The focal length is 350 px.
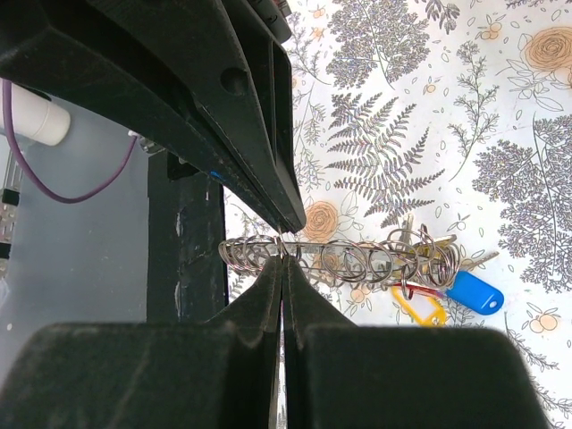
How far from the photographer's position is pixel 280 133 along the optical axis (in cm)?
14.5

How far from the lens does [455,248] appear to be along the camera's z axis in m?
0.27

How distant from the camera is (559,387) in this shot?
0.23 meters

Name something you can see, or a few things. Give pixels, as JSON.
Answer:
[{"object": "keyring", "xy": [362, 263]}]

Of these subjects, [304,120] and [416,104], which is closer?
[416,104]

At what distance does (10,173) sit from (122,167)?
1.335 feet

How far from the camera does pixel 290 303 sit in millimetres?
92

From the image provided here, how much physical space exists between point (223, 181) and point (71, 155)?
2.016 feet

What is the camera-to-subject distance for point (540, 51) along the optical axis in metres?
0.28

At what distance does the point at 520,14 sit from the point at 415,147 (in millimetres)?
140

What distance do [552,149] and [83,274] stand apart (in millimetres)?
575

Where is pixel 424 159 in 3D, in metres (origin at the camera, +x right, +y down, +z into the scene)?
(0.121, -0.051, 0.306)

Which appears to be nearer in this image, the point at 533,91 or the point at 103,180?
the point at 533,91

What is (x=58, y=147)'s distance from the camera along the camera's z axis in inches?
25.84

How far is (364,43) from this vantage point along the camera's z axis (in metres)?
0.37

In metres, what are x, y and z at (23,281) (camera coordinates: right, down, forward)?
(-0.453, 0.108, 0.598)

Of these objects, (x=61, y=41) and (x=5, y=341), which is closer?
(x=61, y=41)

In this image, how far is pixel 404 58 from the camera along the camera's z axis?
34.0 centimetres
